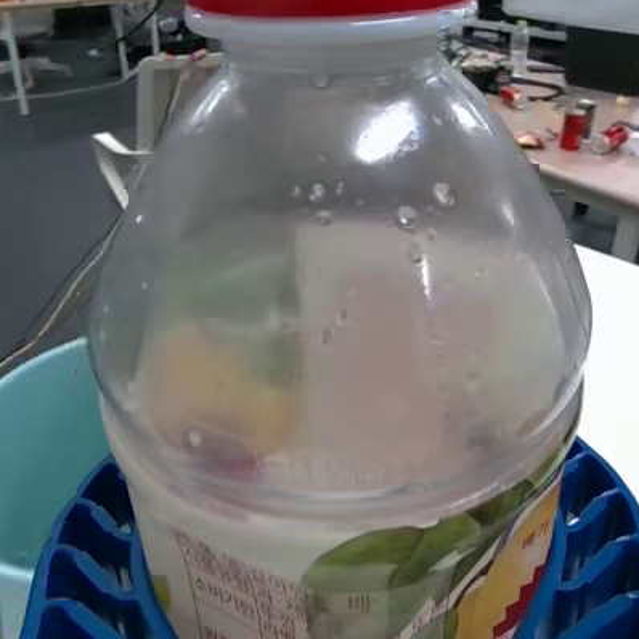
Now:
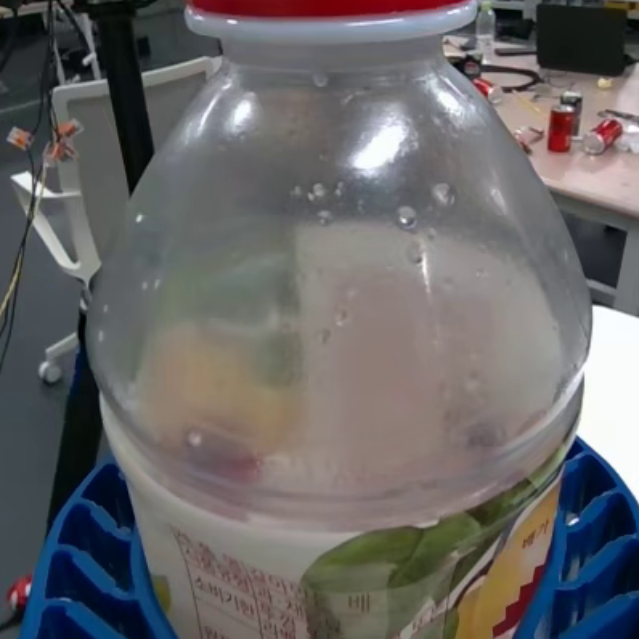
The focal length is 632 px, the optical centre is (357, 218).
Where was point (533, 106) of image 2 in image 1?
[553, 113]
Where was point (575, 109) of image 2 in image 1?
[587, 114]
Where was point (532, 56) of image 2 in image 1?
[560, 74]
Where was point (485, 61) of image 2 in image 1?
[516, 74]
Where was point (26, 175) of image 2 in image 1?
[105, 135]
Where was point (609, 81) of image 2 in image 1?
[627, 99]
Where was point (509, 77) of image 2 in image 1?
[536, 89]
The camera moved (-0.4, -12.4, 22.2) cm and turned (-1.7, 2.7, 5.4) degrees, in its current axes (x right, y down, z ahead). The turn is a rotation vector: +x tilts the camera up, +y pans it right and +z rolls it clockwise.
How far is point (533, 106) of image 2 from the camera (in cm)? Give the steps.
Same point in image 1: (553, 113)
Lens distortion: small
With the camera's turn undone = (553, 113) rotated by (1.7, -2.7, -5.4) degrees = (510, 79)
Parallax in y = 79 - 106 = -27 px
Pixels from centre = 79 - 218 = -139 px
Depth = (focal length × move down - pixels from centre × move ahead) / parallax = (632 × (-12.4) - (-139) × 22.2) / (-27) = (-7836.8 - (-3085.8)) / (-27) = -4751 / (-27) = 176.0 cm
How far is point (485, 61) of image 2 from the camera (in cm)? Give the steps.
Same point in image 1: (516, 74)
Lens distortion: small
With the camera's turn undone = (516, 74) rotated by (1.7, -2.7, -5.4) degrees = (471, 43)
Parallax in y = 43 - 61 = -18 px
Pixels from centre = 43 - 218 = -175 px
Depth = (focal length × move down - pixels from centre × move ahead) / parallax = (632 × (-12.4) - (-175) × 22.2) / (-18) = (-7836.8 - (-3885)) / (-18) = -3951.8 / (-18) = 219.5 cm
